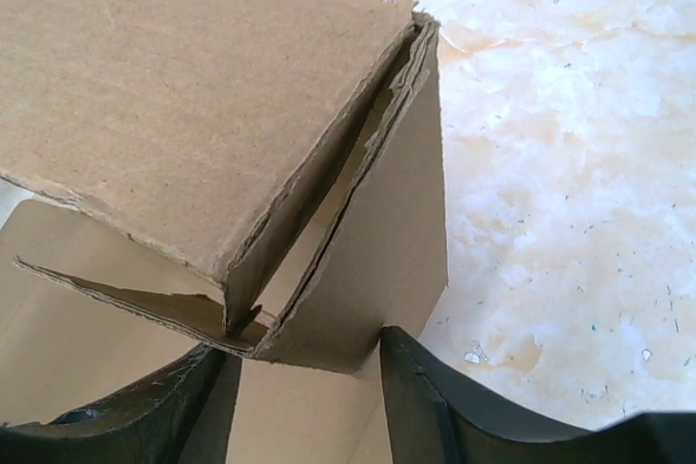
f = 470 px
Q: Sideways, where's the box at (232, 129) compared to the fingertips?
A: 12 mm left
